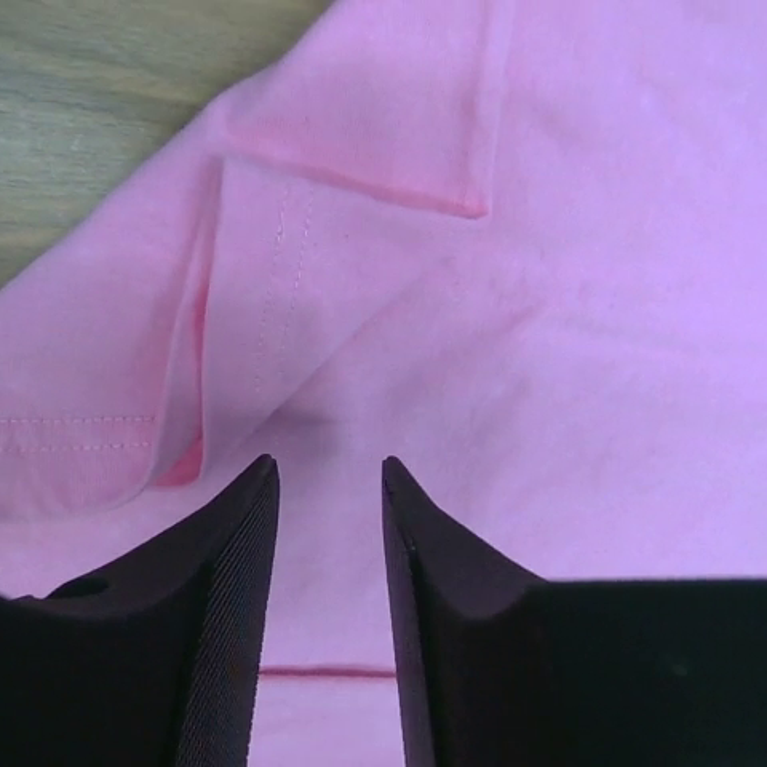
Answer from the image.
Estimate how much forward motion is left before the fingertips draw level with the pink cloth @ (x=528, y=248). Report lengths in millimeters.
53 mm
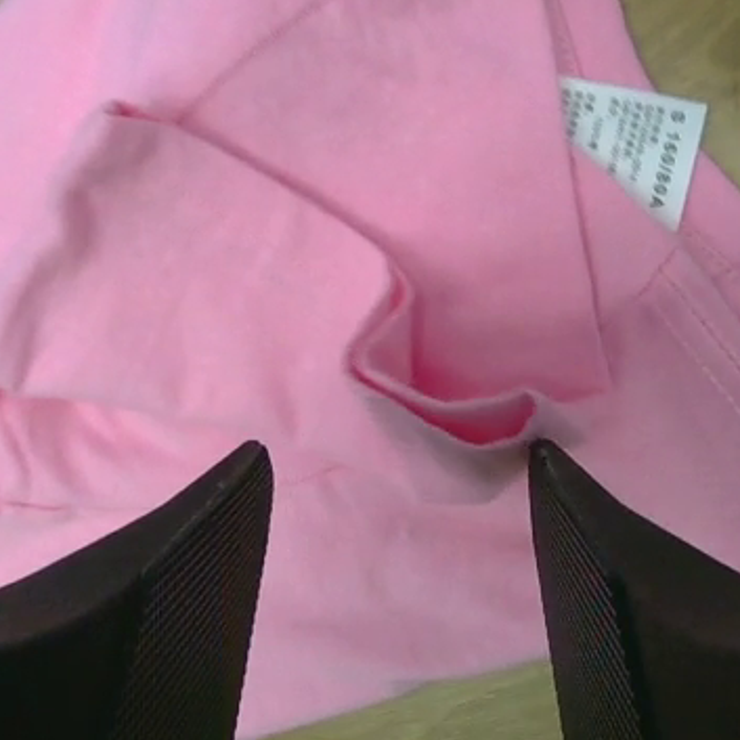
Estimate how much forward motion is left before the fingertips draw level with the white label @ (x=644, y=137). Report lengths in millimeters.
83 mm
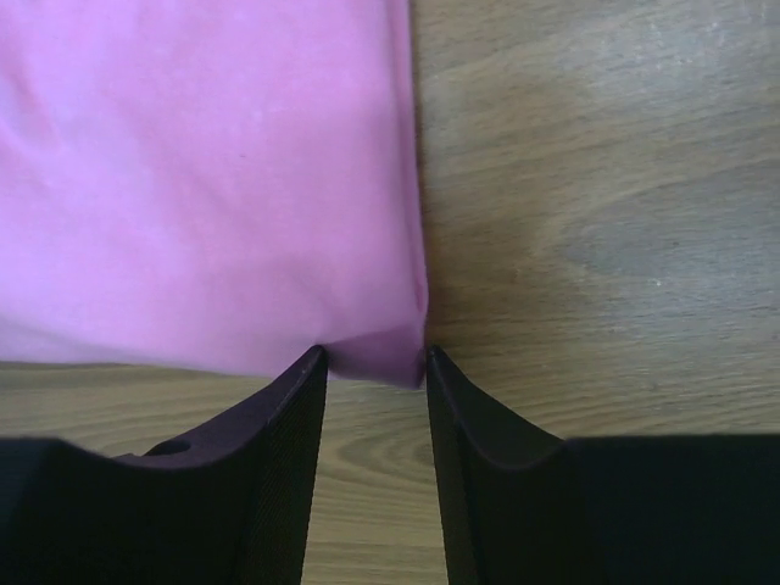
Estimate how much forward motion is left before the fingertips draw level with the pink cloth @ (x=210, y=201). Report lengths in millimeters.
38 mm
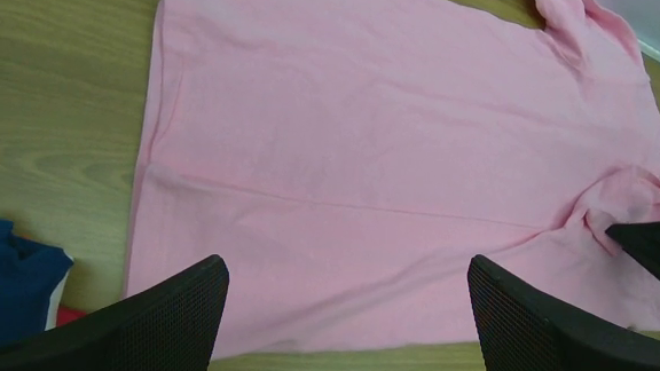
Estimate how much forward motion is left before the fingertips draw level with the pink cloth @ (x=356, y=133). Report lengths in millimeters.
217 mm
